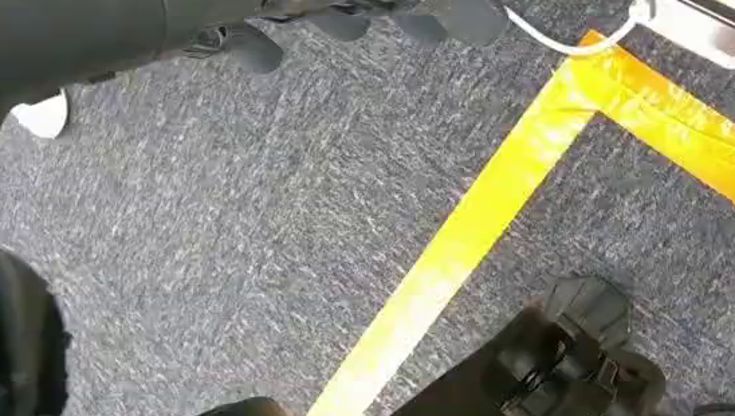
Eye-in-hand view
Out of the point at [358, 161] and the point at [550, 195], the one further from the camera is the point at [358, 161].
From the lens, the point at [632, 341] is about 549 mm away.
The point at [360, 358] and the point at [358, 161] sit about 241 mm from each other.
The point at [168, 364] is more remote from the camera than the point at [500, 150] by 235 mm.
